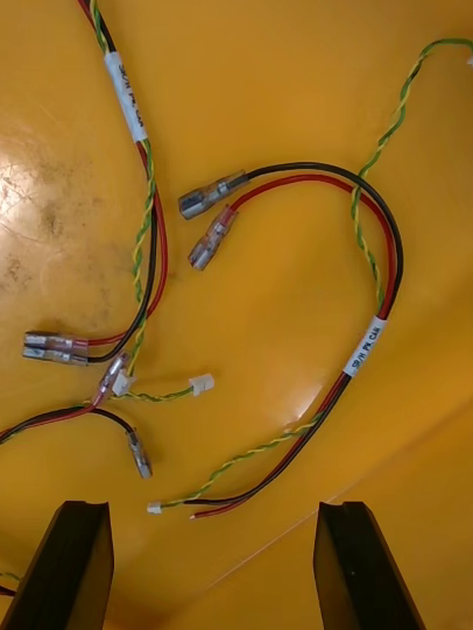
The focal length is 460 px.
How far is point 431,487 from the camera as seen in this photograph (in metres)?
0.170

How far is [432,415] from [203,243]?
108 millimetres

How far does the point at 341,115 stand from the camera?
13.0cm

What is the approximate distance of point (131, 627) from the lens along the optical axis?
23.9cm

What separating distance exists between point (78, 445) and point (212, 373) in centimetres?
6.5

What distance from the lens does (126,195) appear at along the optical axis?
0.140m

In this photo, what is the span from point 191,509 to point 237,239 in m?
0.122

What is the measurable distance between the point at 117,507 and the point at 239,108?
6.57 inches

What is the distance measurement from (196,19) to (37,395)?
139 millimetres

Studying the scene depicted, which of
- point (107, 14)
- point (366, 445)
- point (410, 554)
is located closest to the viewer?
point (107, 14)

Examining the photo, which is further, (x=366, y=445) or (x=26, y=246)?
(x=366, y=445)

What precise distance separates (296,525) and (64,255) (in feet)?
0.486

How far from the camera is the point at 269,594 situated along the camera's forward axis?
0.197m

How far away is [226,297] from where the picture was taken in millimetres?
155

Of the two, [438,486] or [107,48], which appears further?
[438,486]

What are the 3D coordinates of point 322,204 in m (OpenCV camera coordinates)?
(0.026, -0.034, 0.141)

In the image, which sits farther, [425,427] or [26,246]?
[425,427]

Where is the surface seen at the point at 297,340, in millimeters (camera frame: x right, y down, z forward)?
(21, 9, 162)

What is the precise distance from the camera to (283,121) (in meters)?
0.130

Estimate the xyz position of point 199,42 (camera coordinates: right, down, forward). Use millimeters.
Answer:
(-10, -75, 121)

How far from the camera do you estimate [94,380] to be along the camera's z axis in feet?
0.557

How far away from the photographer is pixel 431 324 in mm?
160

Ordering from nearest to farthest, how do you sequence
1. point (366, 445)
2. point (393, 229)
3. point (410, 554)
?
point (393, 229) < point (410, 554) < point (366, 445)
